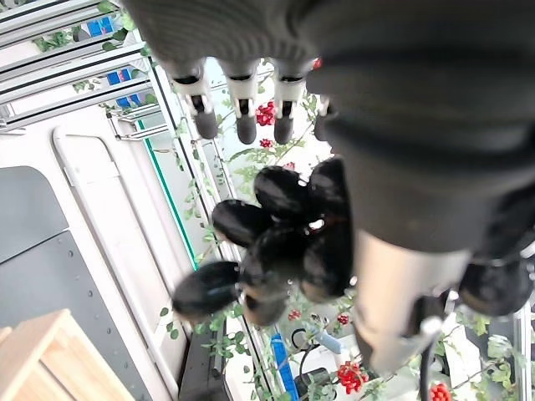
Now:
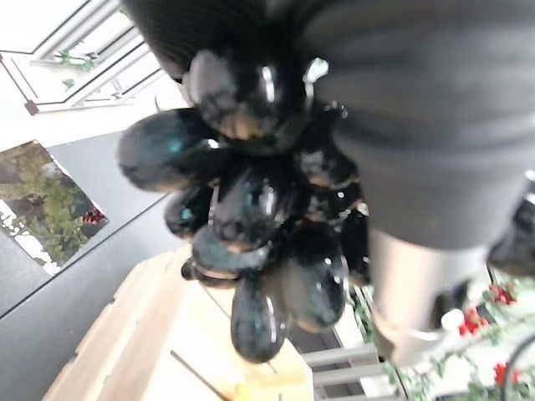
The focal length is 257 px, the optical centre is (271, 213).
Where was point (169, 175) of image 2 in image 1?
moved
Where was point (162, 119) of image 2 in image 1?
moved
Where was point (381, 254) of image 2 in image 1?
on the gripper
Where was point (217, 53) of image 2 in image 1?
moved
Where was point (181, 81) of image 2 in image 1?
on the gripper
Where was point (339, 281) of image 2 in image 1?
moved
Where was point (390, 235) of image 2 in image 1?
on the gripper
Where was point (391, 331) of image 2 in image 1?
on the gripper
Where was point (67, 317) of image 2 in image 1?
out of view
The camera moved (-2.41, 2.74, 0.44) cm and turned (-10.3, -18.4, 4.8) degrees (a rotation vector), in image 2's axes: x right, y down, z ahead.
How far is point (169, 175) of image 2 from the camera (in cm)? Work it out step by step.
Match in image 1: it moved, so can't triangulate
Depth ≈ 7.7 cm
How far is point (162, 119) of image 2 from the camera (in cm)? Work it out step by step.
Match in image 1: it moved, so can't triangulate
Depth ≈ 7.7 cm
